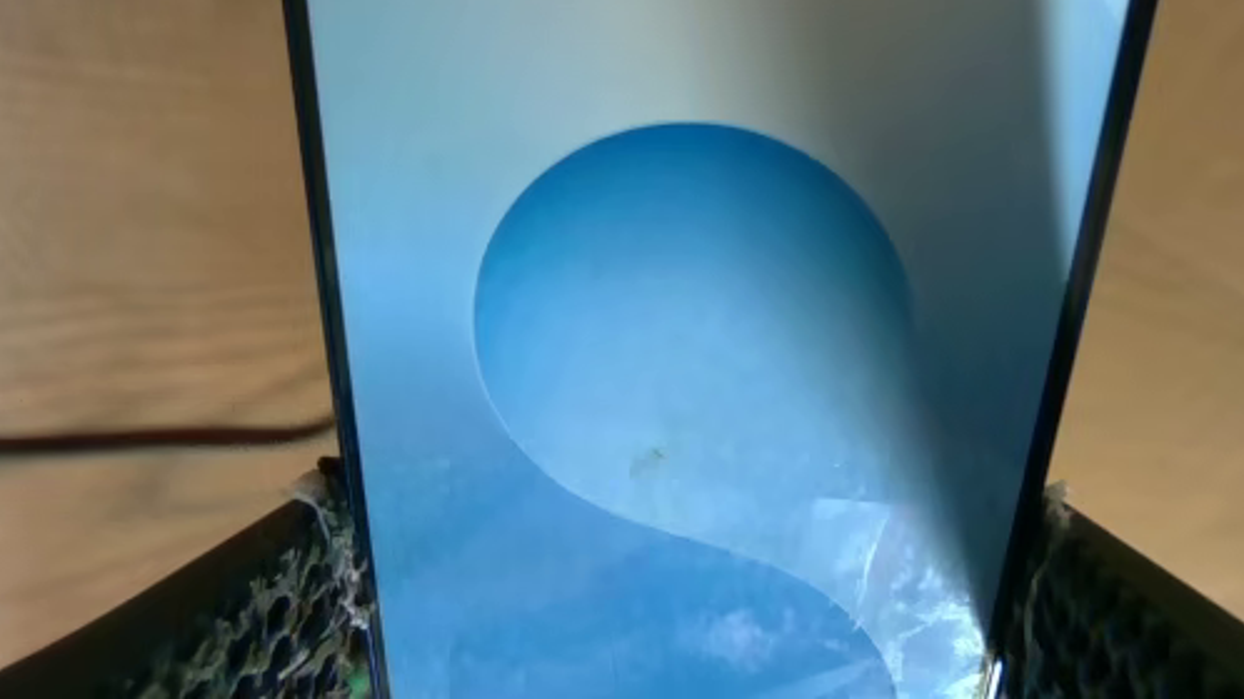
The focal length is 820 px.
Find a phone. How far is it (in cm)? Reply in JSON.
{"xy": [720, 46], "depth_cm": 7.5}
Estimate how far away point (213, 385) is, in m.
0.25
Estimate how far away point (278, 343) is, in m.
0.26
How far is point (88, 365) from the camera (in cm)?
21.0
